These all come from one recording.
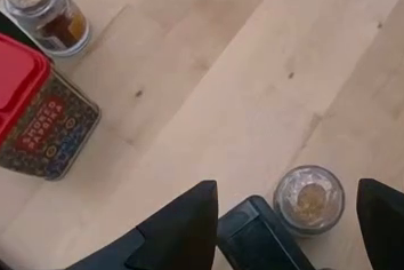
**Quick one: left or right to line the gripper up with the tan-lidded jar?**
Right.

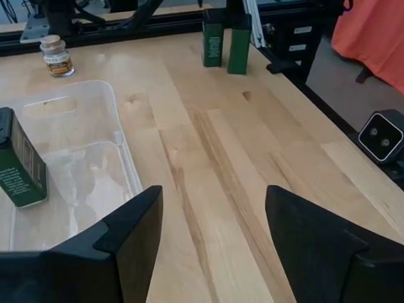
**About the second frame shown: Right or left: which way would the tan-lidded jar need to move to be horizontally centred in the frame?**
Right.

